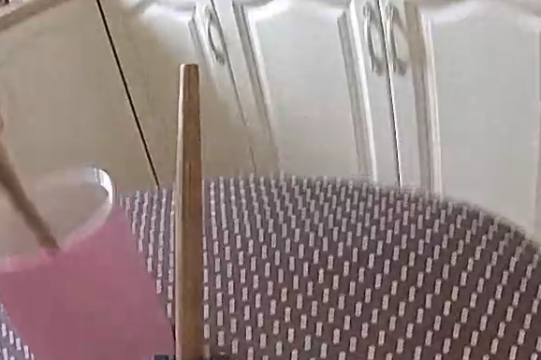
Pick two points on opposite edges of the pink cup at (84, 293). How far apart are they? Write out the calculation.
Real span ≈ 7.5 cm
Opposite edges: (12, 324), (146, 267)
Span in the image = sqrt((146 - 12)^2 + (324 - 267)^2) = 146 px
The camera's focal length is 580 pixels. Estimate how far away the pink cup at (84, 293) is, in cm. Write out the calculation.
Depth = focal length * real span / span in the image = 580 * 7.5 / 146 = 29.8 cm
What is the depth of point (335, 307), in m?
0.335
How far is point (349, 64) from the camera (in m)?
1.119
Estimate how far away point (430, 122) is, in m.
1.065
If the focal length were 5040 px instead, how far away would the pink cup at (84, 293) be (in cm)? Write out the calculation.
Depth = focal length * real span / span in the image = 5040 * 7.5 / 146 = 258.9 cm
